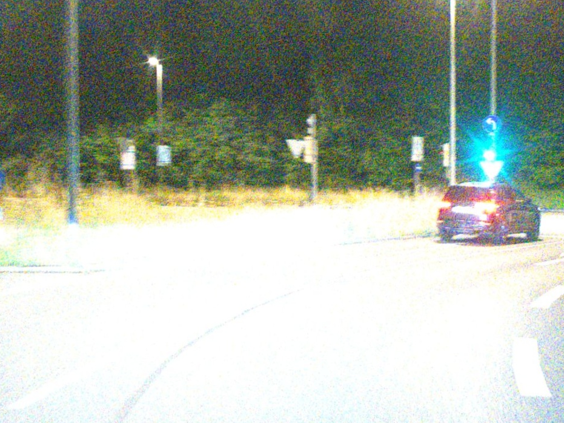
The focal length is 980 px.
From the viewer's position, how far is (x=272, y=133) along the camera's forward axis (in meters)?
73.4

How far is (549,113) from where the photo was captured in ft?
201

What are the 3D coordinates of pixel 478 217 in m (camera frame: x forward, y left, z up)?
(26.10, -5.23, -0.14)

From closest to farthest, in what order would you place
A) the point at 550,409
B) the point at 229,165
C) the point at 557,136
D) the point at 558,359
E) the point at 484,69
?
1. the point at 550,409
2. the point at 558,359
3. the point at 557,136
4. the point at 484,69
5. the point at 229,165

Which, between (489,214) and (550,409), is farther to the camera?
(489,214)

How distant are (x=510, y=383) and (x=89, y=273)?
29.4 feet

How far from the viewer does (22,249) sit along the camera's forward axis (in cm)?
1574

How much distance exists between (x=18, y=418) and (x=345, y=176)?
6466cm

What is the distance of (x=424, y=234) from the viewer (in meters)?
27.8

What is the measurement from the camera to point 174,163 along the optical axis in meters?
78.6

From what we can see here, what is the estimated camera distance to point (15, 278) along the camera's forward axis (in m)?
14.5

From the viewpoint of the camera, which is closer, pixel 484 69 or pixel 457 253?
pixel 457 253

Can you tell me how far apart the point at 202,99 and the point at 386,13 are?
53.5 ft

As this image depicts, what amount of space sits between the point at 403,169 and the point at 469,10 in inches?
468

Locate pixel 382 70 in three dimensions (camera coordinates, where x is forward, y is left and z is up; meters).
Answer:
(69.45, -7.14, 9.57)

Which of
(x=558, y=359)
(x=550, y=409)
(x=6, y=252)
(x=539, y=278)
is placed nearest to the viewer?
(x=550, y=409)

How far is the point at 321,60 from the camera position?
67273 mm

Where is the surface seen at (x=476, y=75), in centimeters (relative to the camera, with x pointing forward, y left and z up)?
(6679, -1330, 887)

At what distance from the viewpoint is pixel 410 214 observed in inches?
1122

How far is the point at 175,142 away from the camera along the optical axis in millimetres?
78222

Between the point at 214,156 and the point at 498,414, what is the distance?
228 ft

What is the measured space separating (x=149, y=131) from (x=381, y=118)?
66.2 feet

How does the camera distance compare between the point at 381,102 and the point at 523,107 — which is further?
the point at 381,102
